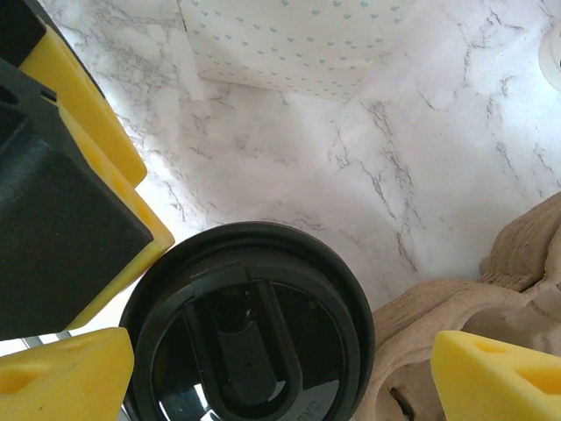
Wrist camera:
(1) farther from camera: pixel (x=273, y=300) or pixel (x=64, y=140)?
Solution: That's pixel (x=273, y=300).
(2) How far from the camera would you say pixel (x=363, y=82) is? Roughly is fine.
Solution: Approximately 256 mm.
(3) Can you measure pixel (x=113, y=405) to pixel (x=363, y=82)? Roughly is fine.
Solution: About 246 mm apart.
